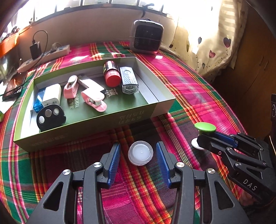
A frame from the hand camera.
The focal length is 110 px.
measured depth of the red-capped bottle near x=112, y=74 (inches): 6.6
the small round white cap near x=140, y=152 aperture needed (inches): 1.1
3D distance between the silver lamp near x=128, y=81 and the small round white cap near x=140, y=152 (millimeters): 117
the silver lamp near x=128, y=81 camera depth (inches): 6.7
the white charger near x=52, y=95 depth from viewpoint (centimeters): 12.8
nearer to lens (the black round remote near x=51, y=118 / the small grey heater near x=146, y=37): black round remote
